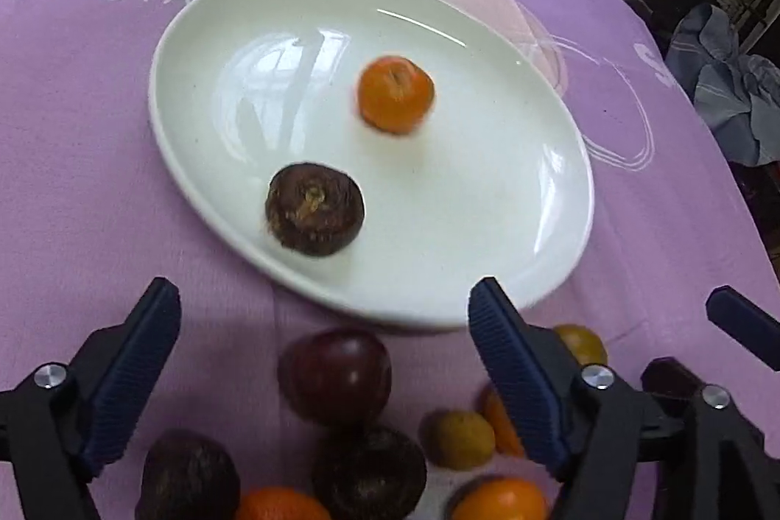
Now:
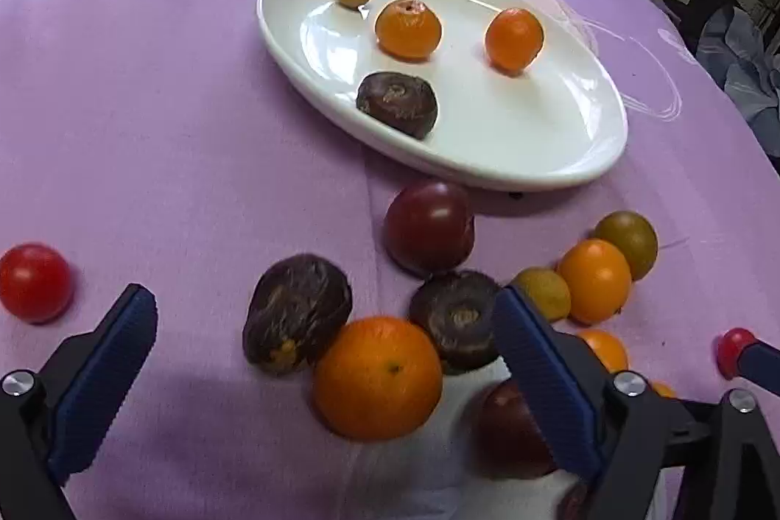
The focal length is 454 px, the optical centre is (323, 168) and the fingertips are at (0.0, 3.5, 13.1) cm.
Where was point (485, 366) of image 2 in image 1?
out of view
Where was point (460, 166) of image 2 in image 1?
[376, 319]
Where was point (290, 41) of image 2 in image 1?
[194, 108]
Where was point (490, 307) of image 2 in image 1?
[400, 469]
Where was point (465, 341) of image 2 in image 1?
[368, 510]
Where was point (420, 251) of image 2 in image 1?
[326, 409]
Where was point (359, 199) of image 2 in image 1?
[264, 330]
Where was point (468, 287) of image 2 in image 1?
[377, 452]
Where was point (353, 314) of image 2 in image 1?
[247, 487]
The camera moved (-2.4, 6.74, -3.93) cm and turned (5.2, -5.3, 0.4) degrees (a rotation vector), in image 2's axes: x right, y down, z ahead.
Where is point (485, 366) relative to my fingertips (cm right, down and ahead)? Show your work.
In image 1: out of view, so can't triangulate
Depth ≈ 15.1 cm
Right of the camera ≈ 6.1 cm
Down from the camera ≈ 7.4 cm
Offset = (right, down, depth) − fingertips = (6.1, 7.4, 15.1) − (0.0, 3.5, 13.1) = (6.1, 3.9, 2.0) cm
Would closing now pinch that exact spot? no
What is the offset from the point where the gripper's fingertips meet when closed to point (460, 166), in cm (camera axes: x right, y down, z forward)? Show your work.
In image 1: (376, 319)
Lens distortion: small
Corrected for the turn = (376, 319) rotated by (-5.2, 5.3, -0.4) degrees = (423, 369)
Disparity in y = 369 − 166 = 203 px
Pixels from centre = 369 − 168 = 201 px
Depth = (focal length × move down − pixels from centre × move ahead) ÷ disparity = (454 × 6.74 − 201 × (-3.93)) ÷ 203 = (3059.96 − (-789.93)) ÷ 203 = 3849.89 ÷ 203 = 19.0 cm
Right of the camera ≈ 5.9 cm
Down from the camera ≈ -0.1 cm
Offset = (right, down, depth) − fingertips = (5.9, -0.1, 19.0) − (0.0, 3.5, 13.1) = (5.9, -3.6, 5.9) cm
Would closing now pinch that exact spot? no
